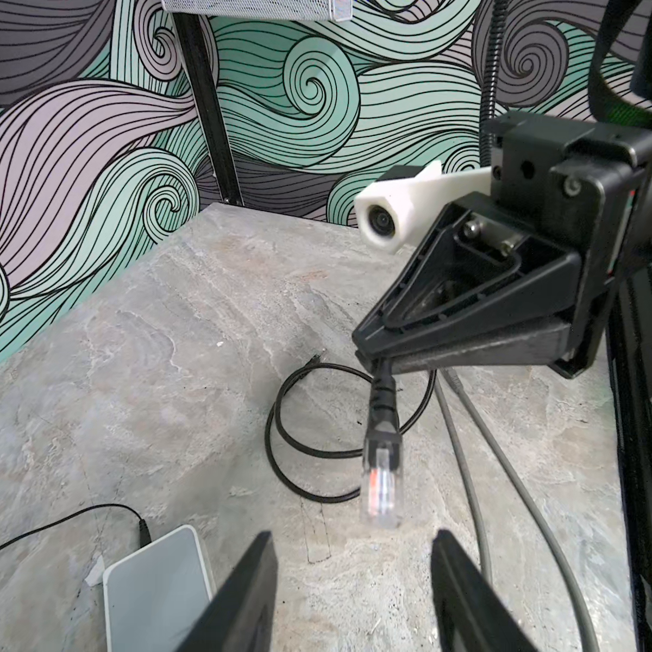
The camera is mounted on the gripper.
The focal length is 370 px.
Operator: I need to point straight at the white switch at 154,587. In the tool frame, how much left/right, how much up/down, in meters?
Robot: It's 0.146m to the left and 0.193m down in the gripper's frame.
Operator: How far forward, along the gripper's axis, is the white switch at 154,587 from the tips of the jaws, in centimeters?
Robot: Estimated 10.6cm.
